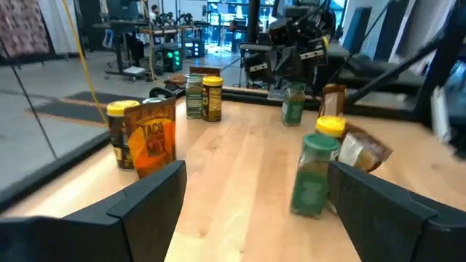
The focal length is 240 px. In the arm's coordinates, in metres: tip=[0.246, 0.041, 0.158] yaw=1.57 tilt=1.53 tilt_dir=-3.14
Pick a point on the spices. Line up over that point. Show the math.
Spices: at (312, 182)
Spot straight below the gripper: below the picture
Error right in the picture ≈ 0.091 m
Error up in the picture ≈ 0.154 m
Picture right, in the arm's axes = (cos(yaw), sin(yaw)) = (cos(1.57), sin(1.57)) = (0.001, 1.000)
Picture up, in the arm's axes = (-sin(yaw), cos(yaw)) = (-1.000, 0.001)
Move = error right * picture right + error up * picture up = 0.091 * (0.001, 1.000) + 0.154 * (-1.000, 0.001) = (-0.154, 0.091) m
Target = tip + move = (0.246, 0.041) + (-0.154, 0.091) = (0.092, 0.132) m
Length of the move = sqrt((-0.154)^2 + 0.091^2) = 0.179 m
Lined up before moving (within 0.02 m)? 0.179 >= 0.02, so no
